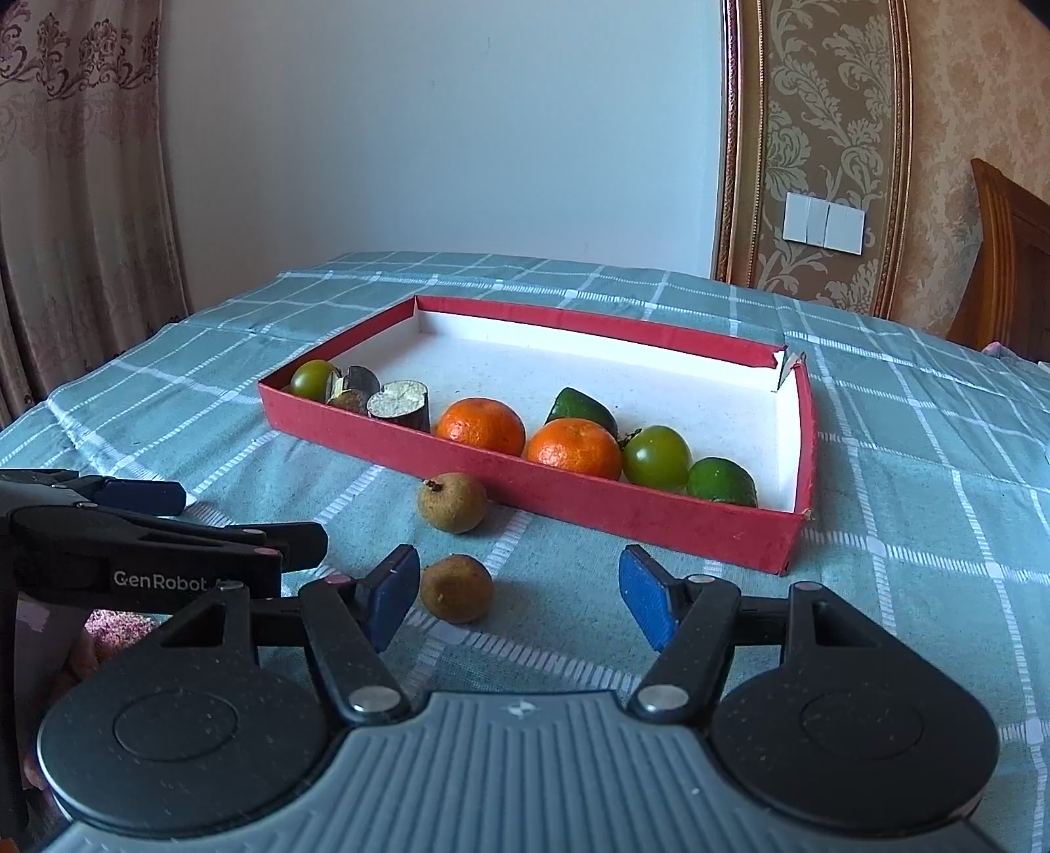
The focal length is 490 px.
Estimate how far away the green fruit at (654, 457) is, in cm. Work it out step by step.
Actual size ≈ 3.4 cm
Opposite edges: (622, 457), (691, 457)
Size in pixels = 691 - 622 = 69 px
Distance = focal length × actual size / size in pixels = 490 × 3.4 / 69 = 24.1 cm
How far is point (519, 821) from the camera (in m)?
0.037
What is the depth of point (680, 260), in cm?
84.3
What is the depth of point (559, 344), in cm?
38.2
